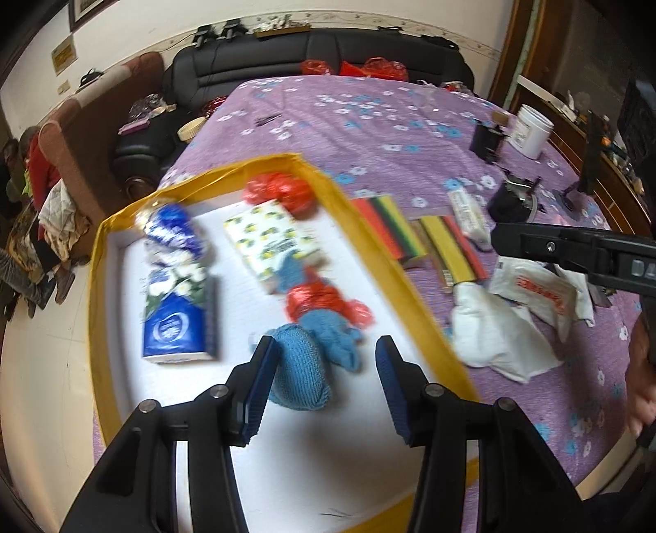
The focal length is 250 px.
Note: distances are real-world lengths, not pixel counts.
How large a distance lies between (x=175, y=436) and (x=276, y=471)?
104 millimetres

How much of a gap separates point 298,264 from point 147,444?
146 millimetres

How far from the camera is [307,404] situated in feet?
0.378

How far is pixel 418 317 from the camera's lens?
0.164m

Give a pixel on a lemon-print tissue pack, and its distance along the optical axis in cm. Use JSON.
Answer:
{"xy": [271, 238], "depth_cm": 19.3}

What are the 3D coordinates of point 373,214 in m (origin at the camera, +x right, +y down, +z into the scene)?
(0.043, -0.057, 0.229)

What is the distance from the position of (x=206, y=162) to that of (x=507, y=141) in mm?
611

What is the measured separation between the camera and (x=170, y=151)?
2.943 feet

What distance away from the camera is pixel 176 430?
0.197ft

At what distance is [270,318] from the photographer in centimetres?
18.5

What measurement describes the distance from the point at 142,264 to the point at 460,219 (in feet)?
1.045

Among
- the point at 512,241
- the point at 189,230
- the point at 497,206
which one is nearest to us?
the point at 512,241

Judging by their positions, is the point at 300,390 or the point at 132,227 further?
the point at 132,227

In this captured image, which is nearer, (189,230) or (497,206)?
(189,230)

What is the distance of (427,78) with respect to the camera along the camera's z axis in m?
1.050

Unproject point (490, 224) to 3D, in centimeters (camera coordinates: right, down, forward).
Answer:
(19.9, -6.2, 25.5)

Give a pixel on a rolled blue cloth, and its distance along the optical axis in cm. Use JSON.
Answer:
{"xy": [299, 369], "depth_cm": 11.9}

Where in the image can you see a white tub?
(529, 131)

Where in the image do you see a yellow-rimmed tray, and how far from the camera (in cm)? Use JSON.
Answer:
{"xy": [369, 234], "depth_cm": 18.8}

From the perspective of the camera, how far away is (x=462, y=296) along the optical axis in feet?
0.593

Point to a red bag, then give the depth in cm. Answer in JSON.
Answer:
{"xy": [283, 193], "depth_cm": 21.5}

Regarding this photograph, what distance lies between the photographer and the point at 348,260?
0.716 feet
